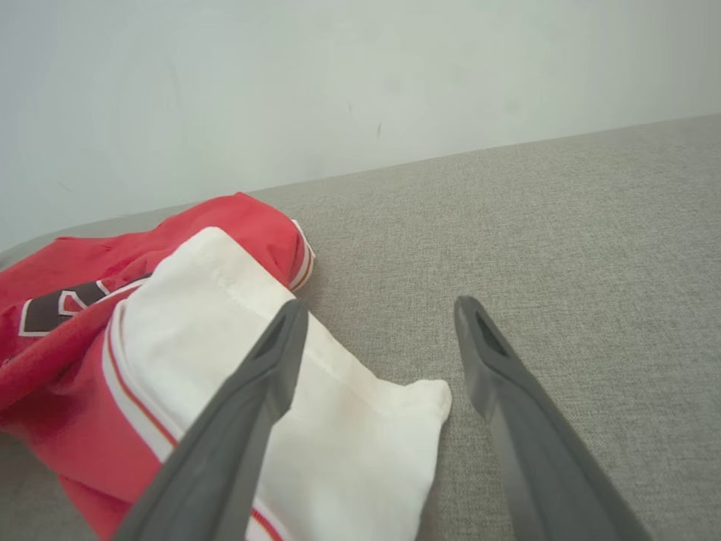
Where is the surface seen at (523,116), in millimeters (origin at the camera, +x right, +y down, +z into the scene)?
(220, -208, 485)

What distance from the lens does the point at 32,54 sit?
578mm

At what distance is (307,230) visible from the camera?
0.296m

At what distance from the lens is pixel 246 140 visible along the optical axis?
0.587 m

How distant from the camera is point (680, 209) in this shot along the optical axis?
0.648 feet

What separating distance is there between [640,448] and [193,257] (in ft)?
0.617

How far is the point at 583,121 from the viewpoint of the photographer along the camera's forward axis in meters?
0.470

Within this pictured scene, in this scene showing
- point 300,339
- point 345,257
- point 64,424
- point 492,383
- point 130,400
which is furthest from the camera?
point 345,257

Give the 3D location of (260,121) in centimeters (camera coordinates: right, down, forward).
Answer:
(-14.4, -21.8, 56.6)

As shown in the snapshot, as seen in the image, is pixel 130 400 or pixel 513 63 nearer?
pixel 130 400

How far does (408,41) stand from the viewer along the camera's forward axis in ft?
1.549

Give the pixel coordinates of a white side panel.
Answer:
[333,436]

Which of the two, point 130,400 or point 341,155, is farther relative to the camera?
point 341,155

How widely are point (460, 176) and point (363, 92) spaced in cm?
27.1

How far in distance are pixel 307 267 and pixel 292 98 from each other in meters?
0.405

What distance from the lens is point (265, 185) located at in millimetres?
620

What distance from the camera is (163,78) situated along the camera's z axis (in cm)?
56.0

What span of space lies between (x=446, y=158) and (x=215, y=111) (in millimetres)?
379
